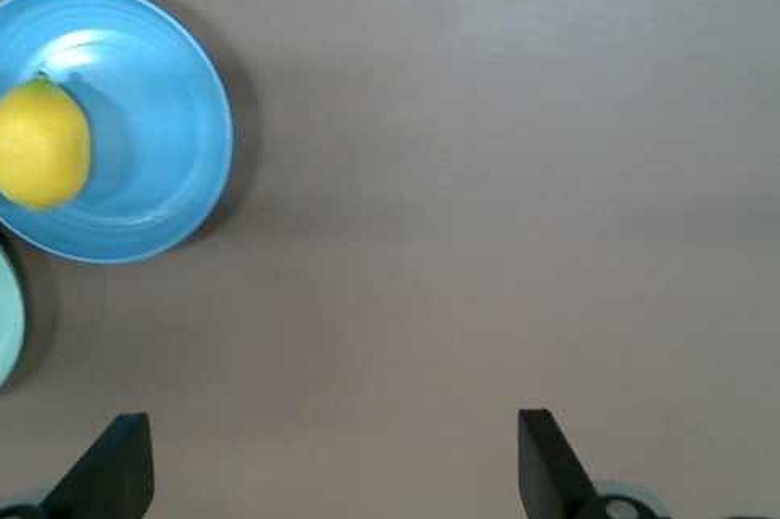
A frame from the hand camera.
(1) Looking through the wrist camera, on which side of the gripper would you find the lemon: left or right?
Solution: left
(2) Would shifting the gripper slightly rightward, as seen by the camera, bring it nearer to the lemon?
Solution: no
